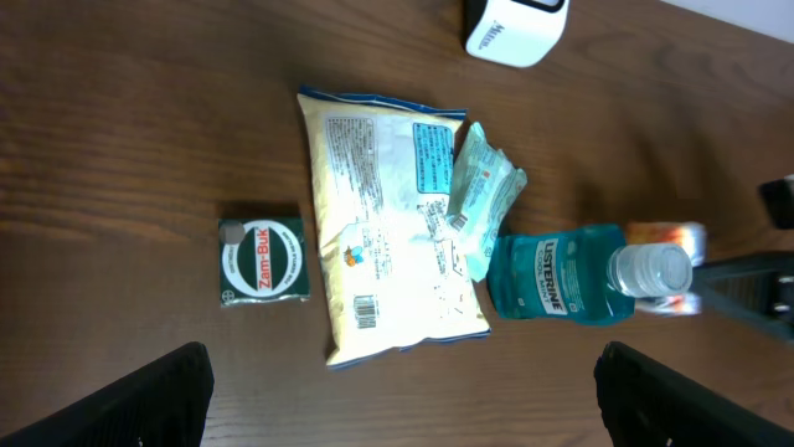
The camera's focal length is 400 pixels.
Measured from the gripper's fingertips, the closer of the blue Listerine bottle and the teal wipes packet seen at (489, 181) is the blue Listerine bottle.
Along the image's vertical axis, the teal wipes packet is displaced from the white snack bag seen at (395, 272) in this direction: up.
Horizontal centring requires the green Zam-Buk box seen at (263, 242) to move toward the right.
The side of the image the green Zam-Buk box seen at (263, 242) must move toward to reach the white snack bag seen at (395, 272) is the right.
